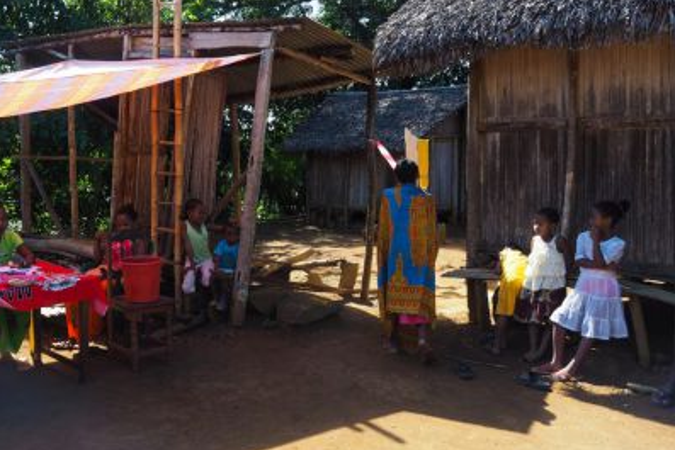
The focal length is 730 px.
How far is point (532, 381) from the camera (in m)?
5.375
